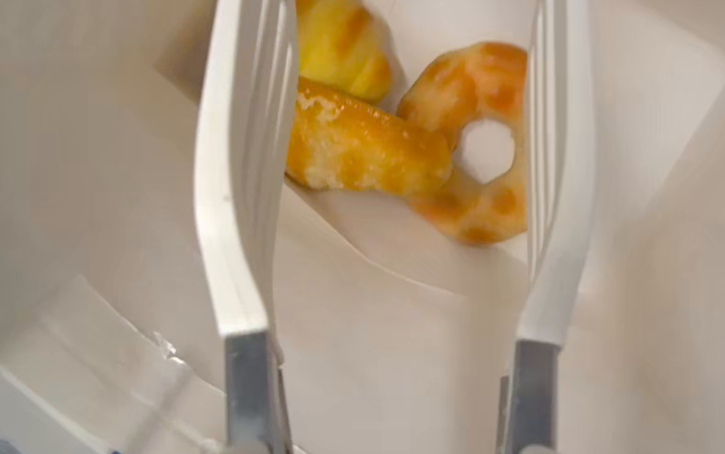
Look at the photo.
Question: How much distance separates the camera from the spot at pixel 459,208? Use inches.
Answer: about 13.6 inches

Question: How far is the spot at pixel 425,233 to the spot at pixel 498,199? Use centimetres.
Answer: about 4.5 centimetres

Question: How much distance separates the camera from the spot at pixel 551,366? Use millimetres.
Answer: about 85 millimetres

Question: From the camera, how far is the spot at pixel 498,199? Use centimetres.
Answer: about 34.7 centimetres

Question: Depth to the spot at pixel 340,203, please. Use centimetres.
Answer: about 33.8 centimetres

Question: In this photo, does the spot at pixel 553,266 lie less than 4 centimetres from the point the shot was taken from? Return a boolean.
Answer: false

